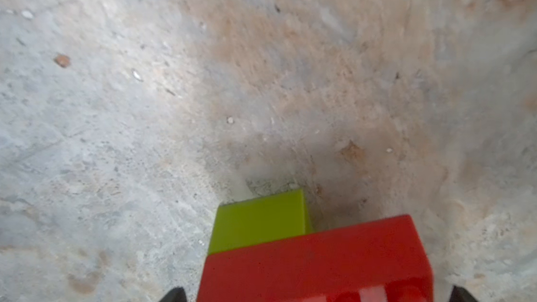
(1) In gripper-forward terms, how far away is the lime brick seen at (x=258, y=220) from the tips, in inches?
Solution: 0.7
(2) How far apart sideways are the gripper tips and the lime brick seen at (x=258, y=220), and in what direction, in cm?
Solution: 1.9 to the left
